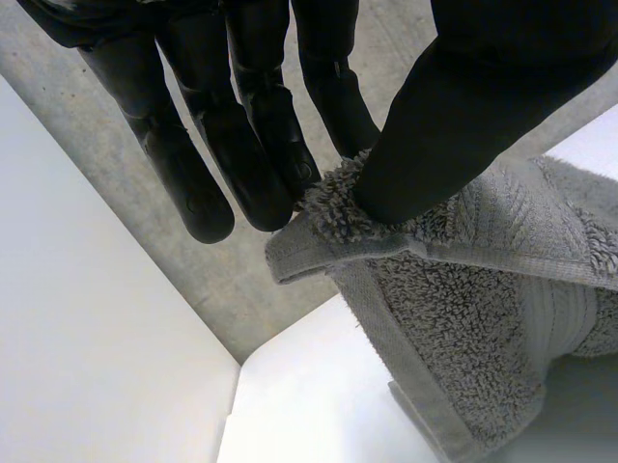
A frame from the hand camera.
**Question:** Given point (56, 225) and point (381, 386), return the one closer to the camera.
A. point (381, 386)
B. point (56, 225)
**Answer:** A.

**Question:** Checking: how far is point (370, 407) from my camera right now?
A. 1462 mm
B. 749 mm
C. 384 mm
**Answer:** C.

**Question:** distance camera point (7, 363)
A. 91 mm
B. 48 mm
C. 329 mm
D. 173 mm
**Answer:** C.

